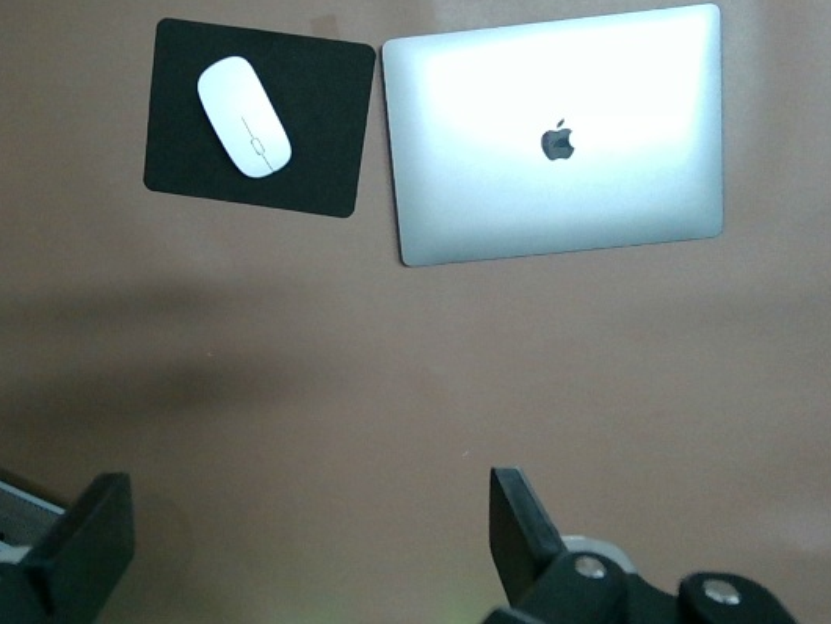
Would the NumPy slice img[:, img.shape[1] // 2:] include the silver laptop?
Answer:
yes
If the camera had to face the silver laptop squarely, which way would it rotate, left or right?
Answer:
right
